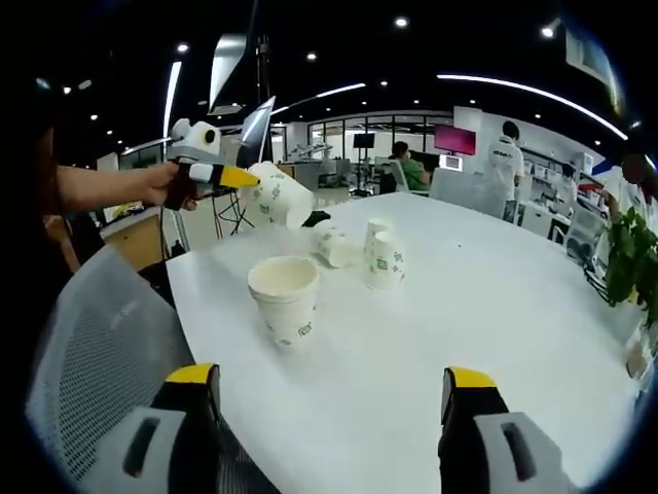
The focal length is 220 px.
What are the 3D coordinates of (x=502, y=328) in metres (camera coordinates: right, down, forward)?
(0.267, 0.100, 0.247)

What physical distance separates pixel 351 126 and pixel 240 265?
5877mm

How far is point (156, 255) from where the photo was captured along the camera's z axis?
1395 millimetres

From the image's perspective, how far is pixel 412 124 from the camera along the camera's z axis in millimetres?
4410

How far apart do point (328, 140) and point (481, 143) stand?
3.91 m

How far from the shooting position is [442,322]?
0.907ft

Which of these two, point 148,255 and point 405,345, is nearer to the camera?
point 405,345

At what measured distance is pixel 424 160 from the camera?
4142 mm

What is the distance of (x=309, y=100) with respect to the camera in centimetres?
391.6

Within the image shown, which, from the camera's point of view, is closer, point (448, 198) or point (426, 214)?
point (426, 214)

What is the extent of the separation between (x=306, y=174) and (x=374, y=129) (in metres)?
2.33

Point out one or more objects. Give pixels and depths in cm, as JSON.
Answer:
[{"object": "paper cup", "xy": [281, 197], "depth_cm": 23.8}, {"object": "white table", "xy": [494, 309], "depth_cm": 28.8}]

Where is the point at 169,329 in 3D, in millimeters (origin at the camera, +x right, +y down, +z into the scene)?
(-245, 100, 252)

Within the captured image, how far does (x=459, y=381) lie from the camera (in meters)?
0.08

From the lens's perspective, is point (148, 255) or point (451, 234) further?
point (148, 255)

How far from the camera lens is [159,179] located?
0.771 feet

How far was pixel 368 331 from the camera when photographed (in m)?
0.27

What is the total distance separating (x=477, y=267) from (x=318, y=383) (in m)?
0.43
